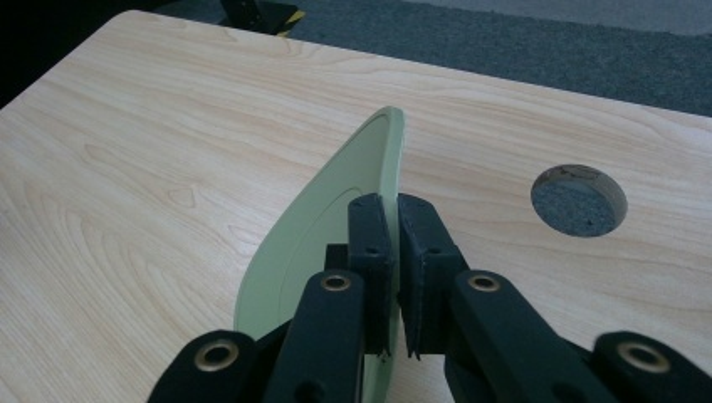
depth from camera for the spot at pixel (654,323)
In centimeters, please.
17.3 cm or so.

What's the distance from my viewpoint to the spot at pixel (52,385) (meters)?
Somewhere near 0.219 m.

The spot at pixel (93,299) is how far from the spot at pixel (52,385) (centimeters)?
They're about 5.2 cm apart.

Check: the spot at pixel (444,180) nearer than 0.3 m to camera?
Yes.

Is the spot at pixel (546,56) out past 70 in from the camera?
No.

